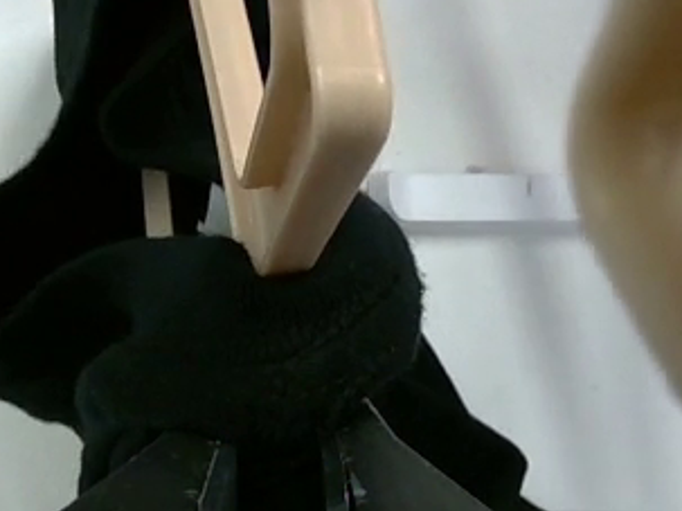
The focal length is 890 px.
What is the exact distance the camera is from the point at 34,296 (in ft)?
0.591

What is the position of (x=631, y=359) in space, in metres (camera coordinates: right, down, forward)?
(0.169, 0.061, 0.531)

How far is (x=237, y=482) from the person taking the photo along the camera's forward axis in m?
0.106

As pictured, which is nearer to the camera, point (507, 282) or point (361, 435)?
point (361, 435)

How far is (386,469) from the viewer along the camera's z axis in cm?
9.6

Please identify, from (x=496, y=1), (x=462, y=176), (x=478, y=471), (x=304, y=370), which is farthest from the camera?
(x=496, y=1)

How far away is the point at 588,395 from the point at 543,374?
0.095 ft

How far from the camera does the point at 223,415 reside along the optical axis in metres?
0.106

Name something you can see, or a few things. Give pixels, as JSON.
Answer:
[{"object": "hanger", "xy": [320, 16]}]

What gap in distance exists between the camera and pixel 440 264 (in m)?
0.518

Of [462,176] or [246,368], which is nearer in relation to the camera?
[246,368]

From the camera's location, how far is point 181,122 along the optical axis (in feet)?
0.542

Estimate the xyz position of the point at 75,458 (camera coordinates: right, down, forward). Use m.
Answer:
(-0.134, 0.102, 0.438)

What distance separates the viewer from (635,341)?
0.535 metres

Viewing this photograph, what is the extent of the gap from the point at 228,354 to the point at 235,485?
0.016 m

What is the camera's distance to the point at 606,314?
1.757ft

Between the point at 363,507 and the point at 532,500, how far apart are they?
434 mm
